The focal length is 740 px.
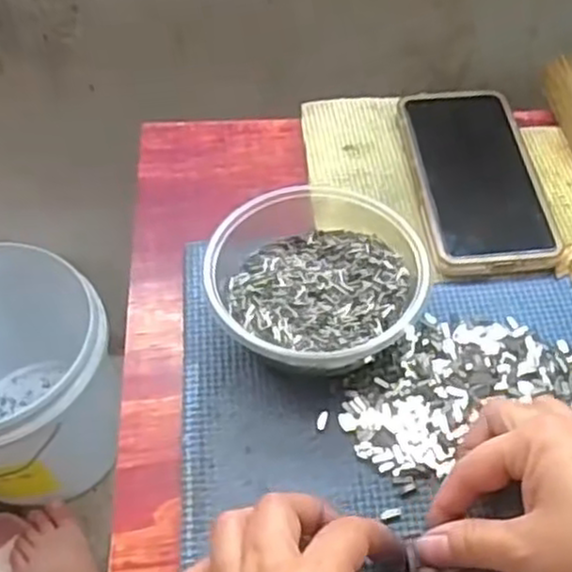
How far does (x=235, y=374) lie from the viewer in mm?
396

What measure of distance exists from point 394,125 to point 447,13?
200 millimetres

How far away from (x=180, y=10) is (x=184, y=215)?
11.15 inches

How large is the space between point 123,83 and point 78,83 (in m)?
0.048

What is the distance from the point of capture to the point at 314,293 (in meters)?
0.400

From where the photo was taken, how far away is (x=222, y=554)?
12.05 inches

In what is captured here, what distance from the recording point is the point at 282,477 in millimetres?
362

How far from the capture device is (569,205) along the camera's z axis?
18.63 inches

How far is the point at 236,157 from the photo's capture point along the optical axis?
521 millimetres

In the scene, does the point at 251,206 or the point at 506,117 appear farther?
the point at 506,117

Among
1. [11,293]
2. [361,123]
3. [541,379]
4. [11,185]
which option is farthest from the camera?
[11,293]

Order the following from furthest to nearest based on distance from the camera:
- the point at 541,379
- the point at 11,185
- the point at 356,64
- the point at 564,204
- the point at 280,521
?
1. the point at 11,185
2. the point at 356,64
3. the point at 564,204
4. the point at 541,379
5. the point at 280,521

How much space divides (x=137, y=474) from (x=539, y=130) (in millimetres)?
355

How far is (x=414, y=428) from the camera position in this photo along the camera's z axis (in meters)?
0.367

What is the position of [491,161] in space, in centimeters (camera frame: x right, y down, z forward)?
(13.5, -8.2, 48.7)

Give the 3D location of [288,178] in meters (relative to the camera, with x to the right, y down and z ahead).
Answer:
(0.002, -0.073, 0.510)

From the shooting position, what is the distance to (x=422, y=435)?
366 millimetres

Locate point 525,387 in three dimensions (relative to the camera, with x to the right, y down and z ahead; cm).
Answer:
(12.4, 5.2, 37.8)

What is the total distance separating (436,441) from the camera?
36.4 cm

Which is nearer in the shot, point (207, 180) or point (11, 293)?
point (207, 180)

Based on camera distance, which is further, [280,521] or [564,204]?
[564,204]

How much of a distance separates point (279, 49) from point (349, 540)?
518 millimetres

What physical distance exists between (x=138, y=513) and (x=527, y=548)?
7.26 inches
